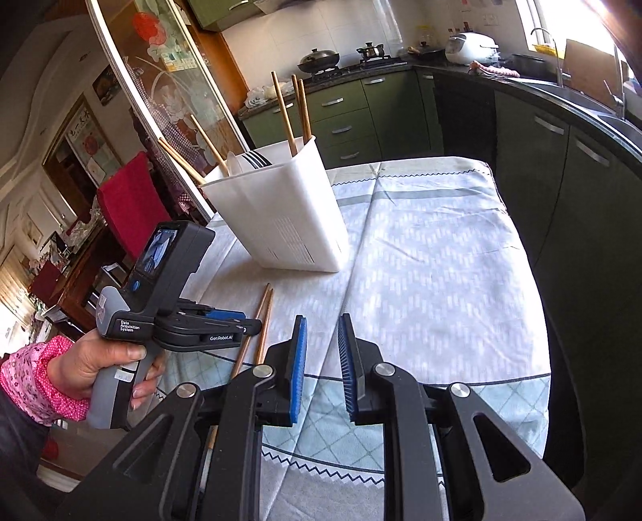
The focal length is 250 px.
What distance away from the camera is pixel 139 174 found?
920 millimetres

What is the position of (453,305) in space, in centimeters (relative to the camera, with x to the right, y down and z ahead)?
(13.8, 4.2, 22.4)

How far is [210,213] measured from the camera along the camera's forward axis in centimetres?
102.4

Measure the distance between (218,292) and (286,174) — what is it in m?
0.24

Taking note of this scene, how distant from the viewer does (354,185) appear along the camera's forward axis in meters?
0.43

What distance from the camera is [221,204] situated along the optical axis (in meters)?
0.27

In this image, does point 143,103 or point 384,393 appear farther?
point 143,103

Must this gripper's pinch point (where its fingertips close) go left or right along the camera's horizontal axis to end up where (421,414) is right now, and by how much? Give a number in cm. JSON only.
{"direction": "right", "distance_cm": 2.8}

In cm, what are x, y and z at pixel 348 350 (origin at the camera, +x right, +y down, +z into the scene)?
(1.1, 3.3, 9.1)

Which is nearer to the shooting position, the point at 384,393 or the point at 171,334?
the point at 384,393

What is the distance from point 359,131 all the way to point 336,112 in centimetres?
22.4

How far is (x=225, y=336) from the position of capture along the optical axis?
0.20 meters

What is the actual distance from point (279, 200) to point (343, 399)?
0.20m

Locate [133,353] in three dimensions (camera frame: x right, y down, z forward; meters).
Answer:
(-0.142, 0.068, 0.142)

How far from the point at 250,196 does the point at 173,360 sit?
0.27 meters

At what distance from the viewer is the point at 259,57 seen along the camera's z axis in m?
1.50

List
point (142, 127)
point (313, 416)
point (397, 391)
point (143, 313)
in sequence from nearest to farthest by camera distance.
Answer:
1. point (397, 391)
2. point (143, 313)
3. point (313, 416)
4. point (142, 127)

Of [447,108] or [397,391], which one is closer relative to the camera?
[397,391]

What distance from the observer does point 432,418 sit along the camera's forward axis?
62 millimetres

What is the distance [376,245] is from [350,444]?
0.766ft

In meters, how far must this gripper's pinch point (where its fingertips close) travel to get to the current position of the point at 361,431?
0.12

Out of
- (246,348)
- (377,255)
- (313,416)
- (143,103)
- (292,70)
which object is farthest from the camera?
(292,70)

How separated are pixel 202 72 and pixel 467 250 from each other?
5.652 feet

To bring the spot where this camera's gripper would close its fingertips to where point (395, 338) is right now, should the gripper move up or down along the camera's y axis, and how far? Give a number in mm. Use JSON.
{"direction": "down", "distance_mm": 36}

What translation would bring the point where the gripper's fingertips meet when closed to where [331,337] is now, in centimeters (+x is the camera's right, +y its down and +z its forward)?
(1.2, 4.0, 12.4)

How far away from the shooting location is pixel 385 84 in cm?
128.8

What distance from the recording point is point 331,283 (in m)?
0.30
